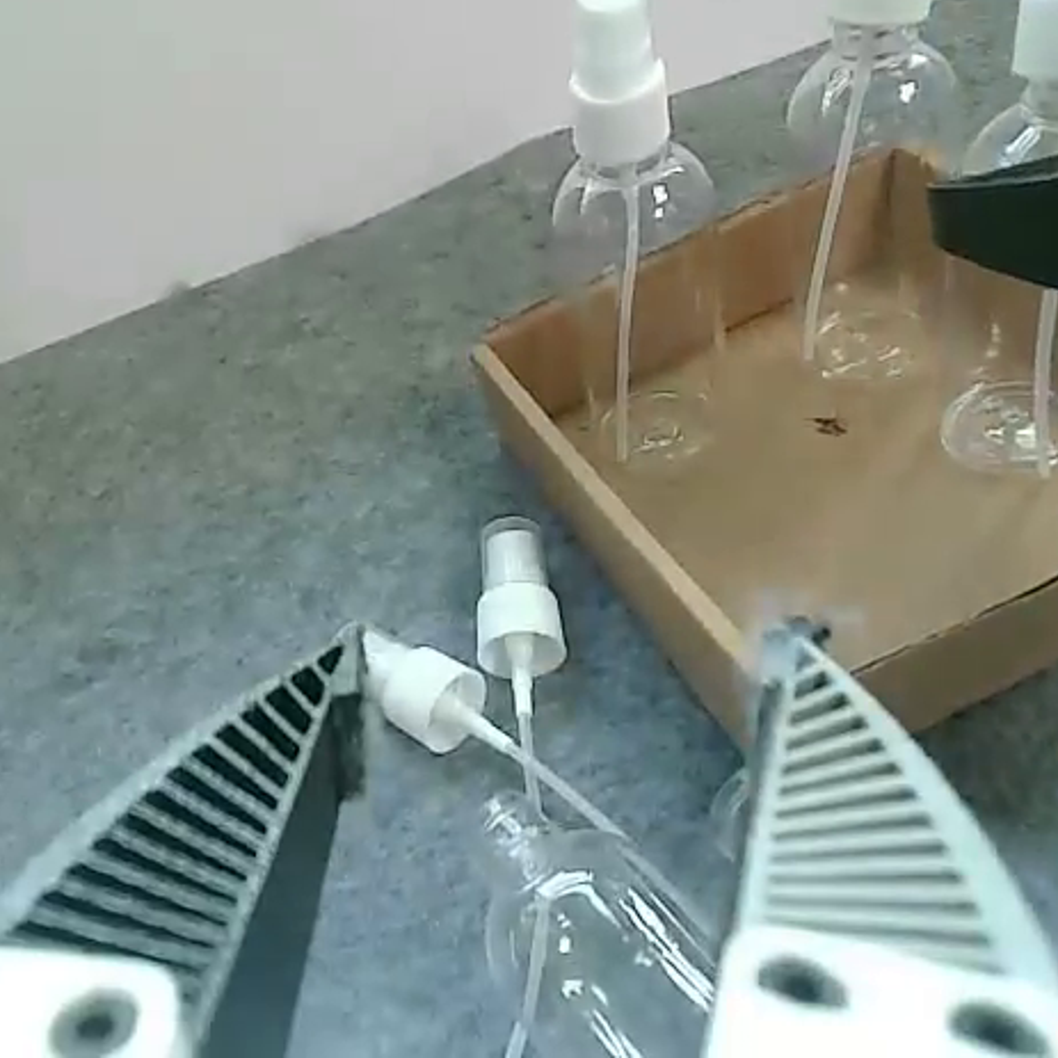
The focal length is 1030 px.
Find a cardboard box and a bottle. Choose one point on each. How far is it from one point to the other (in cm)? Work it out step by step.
Cardboard box: pixel (958, 579), depth ≈ 25.8 cm
Bottle: pixel (634, 195), depth ≈ 25.2 cm
Difference across the image ≈ 12.5 cm
Depth difference = 25.8 − 25.2 = 0.6 cm
Distance = √(difference across the image² + depth difference²) = √(12.5² + 0.6²) = 12.5 cm
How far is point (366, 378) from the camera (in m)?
0.39
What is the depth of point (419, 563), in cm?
31.5
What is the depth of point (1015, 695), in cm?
23.5
